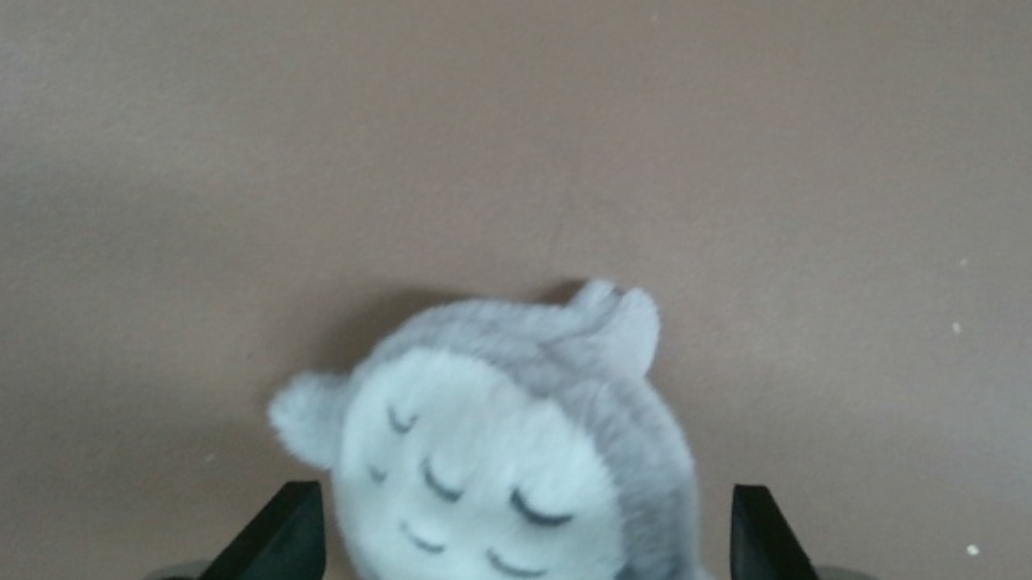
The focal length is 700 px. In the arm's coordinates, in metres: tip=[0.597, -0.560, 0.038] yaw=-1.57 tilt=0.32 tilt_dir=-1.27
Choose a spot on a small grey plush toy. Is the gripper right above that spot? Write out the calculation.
Small grey plush toy: at (510, 496)
Spot straight below the gripper: (527, 524)
Gap right in the picture ~ -0.009 m
Gap up in the picture ~ 0.015 m
Picture right, in the arm's axes = (cos(yaw), sin(yaw)) = (cos(-1.57), sin(-1.57)) = (0.001, -1.000)
Picture up, in the arm's axes = (-sin(yaw), cos(yaw)) = (1.000, 0.001)
Move = gap right * picture right + gap up * picture up = -0.009 * (0.001, -1.000) + 0.015 * (1.000, 0.001) = (0.015, 0.009) m
Goal = tip + move = (0.597, -0.560) + (0.015, 0.009) = (0.612, -0.551) m
Length of the move = sqrt(0.015**2 + 0.009**2) = 0.017 m
Lined up (within 0.02 m)? 0.017 < 0.02, so yes
